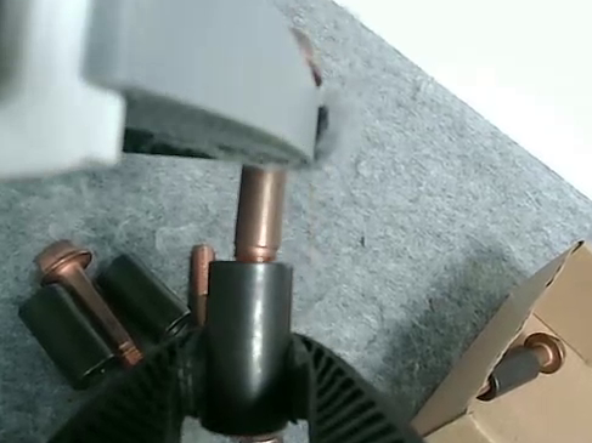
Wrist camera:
From where the picture was taken, the spot at column 270, row 365 is about 11.6 cm away.
Looking at the spot at column 478, row 75 and the black cylindrical sleeve at pixel column 248, row 322, the camera sits closer to the black cylindrical sleeve at pixel column 248, row 322.
distance from the spot at column 478, row 75 to the black cylindrical sleeve at pixel column 248, row 322 is roughly 36.8 cm
